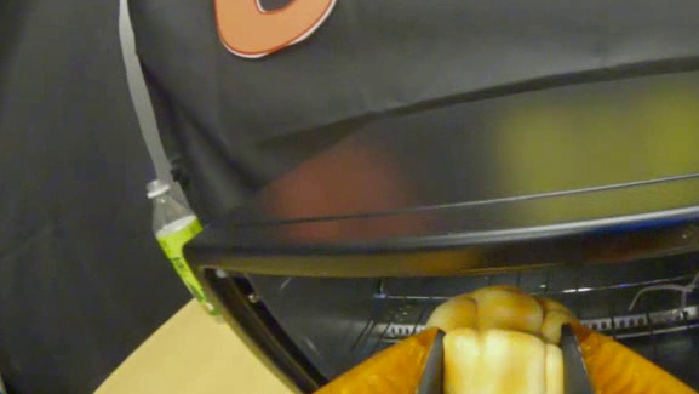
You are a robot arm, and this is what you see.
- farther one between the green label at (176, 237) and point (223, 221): green label at (176, 237)
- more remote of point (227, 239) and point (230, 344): point (230, 344)
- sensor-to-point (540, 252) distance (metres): 0.086
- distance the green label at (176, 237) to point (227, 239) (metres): 0.294
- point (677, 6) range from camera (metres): 0.290
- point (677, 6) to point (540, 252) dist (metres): 0.484
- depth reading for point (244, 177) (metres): 0.696
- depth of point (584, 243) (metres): 0.080
